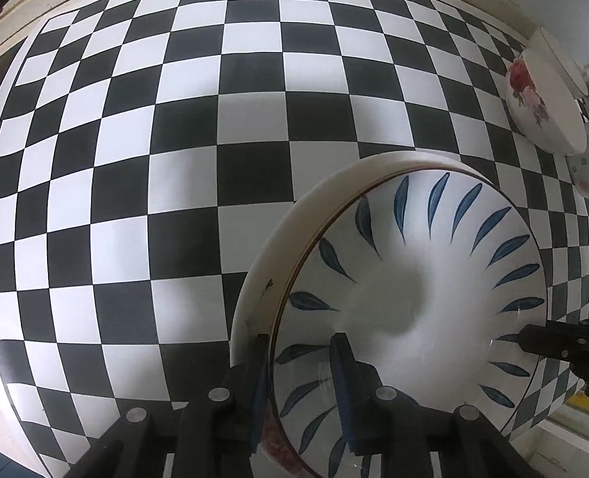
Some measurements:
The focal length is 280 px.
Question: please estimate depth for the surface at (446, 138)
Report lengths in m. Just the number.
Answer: 0.228

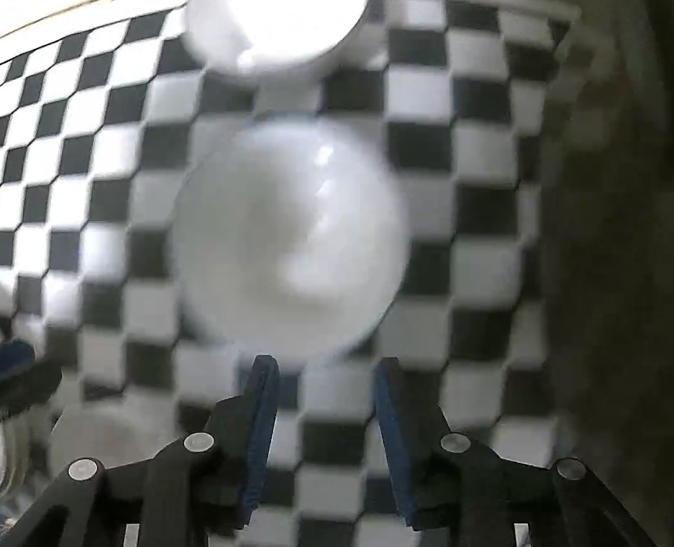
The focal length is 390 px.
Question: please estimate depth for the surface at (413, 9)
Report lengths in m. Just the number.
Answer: 0.218

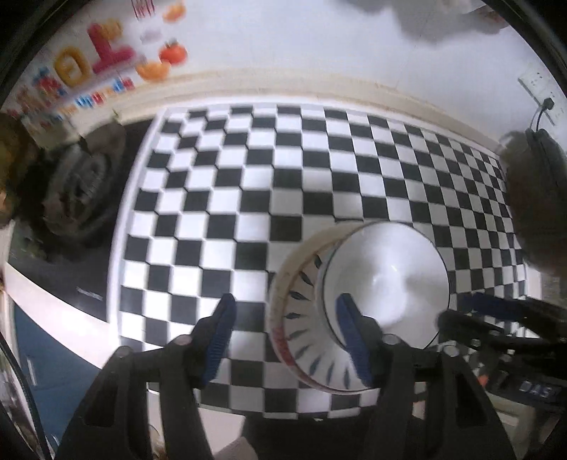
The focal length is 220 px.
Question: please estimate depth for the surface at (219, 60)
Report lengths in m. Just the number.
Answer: 0.293

